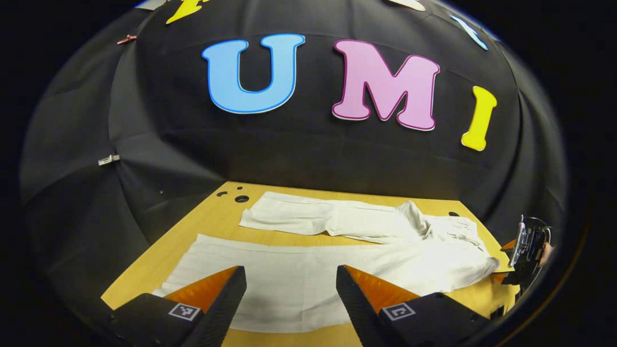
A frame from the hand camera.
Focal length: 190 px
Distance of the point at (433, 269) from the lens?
303 millimeters
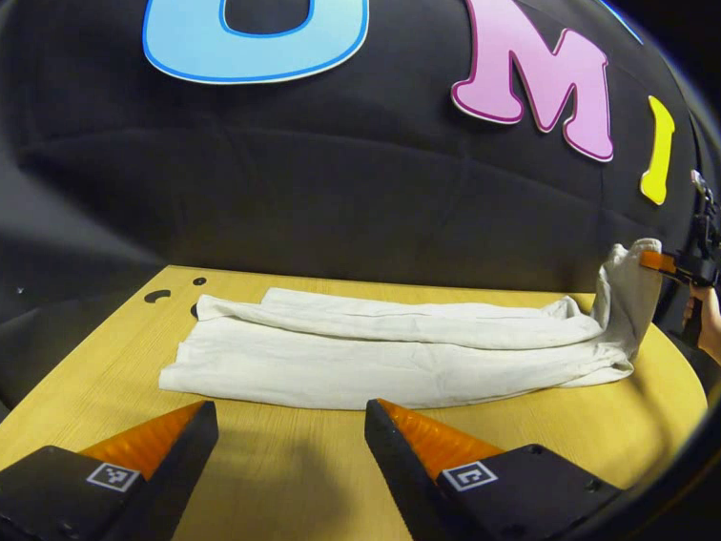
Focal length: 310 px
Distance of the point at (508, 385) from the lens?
333 millimeters
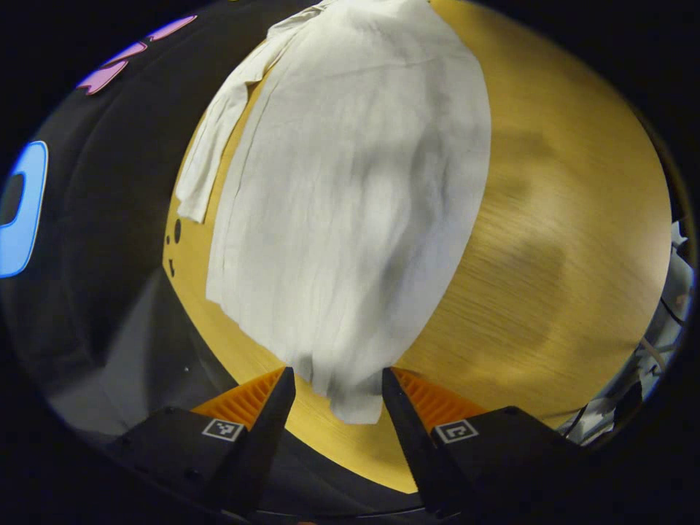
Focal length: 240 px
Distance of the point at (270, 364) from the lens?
198 millimeters
